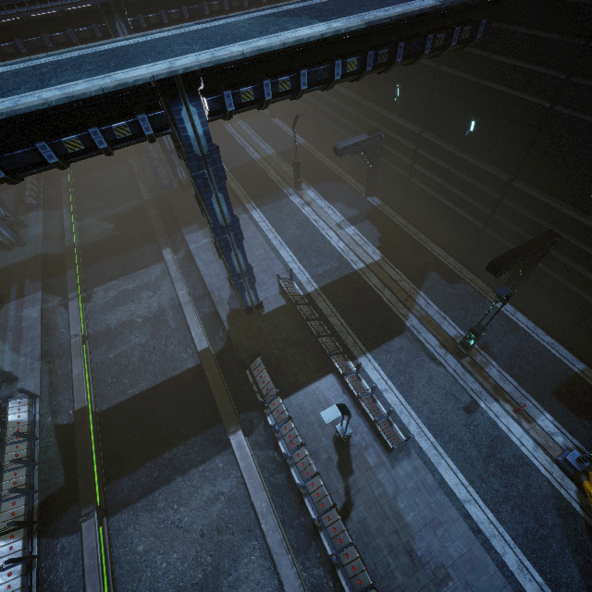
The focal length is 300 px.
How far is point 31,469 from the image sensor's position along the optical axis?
43.4ft

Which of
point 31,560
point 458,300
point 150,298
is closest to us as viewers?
point 31,560

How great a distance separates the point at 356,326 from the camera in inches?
652

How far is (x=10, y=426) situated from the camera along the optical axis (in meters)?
14.0

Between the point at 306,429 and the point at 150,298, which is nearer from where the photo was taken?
the point at 306,429

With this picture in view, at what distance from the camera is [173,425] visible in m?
15.1

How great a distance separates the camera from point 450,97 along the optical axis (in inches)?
587

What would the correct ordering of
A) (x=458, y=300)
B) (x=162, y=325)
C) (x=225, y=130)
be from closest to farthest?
(x=458, y=300) → (x=162, y=325) → (x=225, y=130)

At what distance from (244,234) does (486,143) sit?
603 inches

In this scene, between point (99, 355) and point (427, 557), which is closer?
point (427, 557)

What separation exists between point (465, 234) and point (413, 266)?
338 cm

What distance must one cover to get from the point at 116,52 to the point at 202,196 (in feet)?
16.0

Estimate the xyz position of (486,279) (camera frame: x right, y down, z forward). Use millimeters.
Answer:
(11319, -964, 17625)

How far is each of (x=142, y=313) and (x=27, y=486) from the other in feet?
32.6

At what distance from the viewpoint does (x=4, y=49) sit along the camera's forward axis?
16.0 metres

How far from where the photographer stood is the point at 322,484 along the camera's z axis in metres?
11.6

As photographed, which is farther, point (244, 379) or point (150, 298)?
point (150, 298)

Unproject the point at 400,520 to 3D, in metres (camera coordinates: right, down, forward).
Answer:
(3.98, 8.58, 11.33)

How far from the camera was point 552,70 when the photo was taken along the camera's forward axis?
35.8ft

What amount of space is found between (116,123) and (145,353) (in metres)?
13.2

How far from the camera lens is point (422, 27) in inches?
410

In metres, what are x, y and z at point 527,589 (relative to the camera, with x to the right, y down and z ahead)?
(7.82, 9.91, 9.98)

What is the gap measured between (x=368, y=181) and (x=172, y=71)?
17.3 meters
